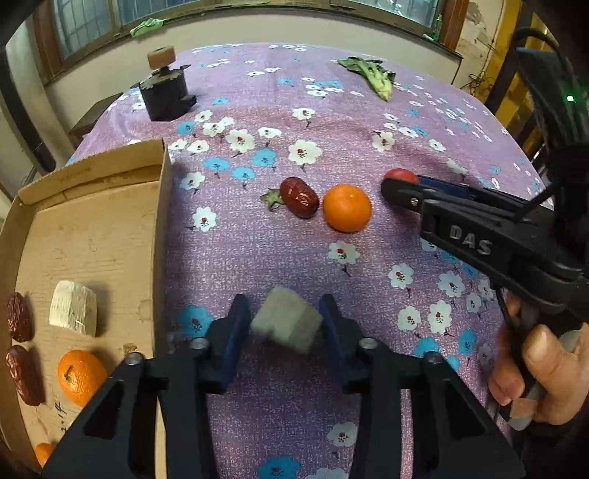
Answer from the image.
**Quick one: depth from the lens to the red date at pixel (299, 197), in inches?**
The red date at pixel (299, 197) sits 5.7 in from the camera.

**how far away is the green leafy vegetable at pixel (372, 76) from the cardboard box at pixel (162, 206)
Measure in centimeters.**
Measured point to point, the cardboard box at pixel (162, 206) and the green leafy vegetable at pixel (372, 76) are 36.9 cm apart.

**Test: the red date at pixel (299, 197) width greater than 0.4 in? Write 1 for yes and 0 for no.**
1

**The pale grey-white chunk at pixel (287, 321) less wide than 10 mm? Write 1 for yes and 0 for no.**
0

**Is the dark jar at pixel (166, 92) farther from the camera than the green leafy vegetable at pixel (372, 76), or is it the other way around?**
For the dark jar at pixel (166, 92) versus the green leafy vegetable at pixel (372, 76), the deeper object is the green leafy vegetable.

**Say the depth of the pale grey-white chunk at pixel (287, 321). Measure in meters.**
The camera is separated from the pale grey-white chunk at pixel (287, 321) by 0.098 m.

